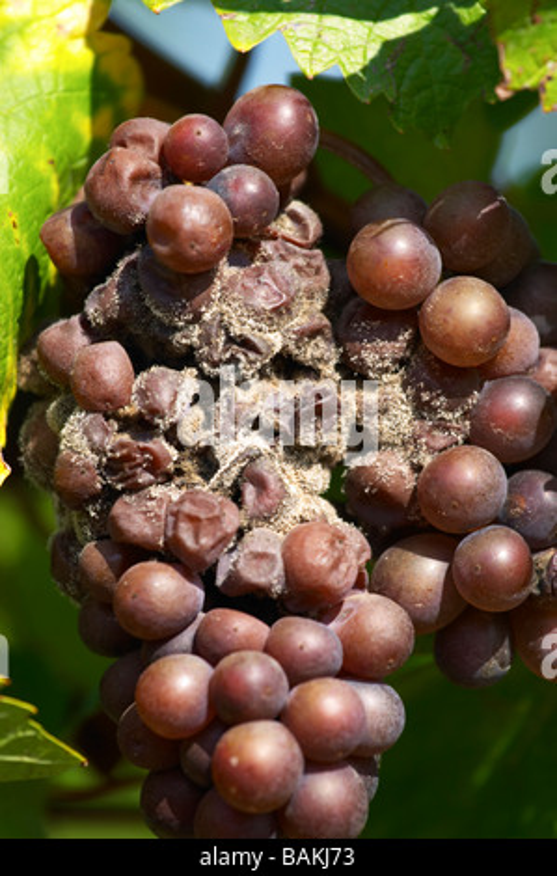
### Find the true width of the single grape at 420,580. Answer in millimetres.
14 mm

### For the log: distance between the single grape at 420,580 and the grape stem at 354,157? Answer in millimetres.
78 mm

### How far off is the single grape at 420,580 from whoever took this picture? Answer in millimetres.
254 mm

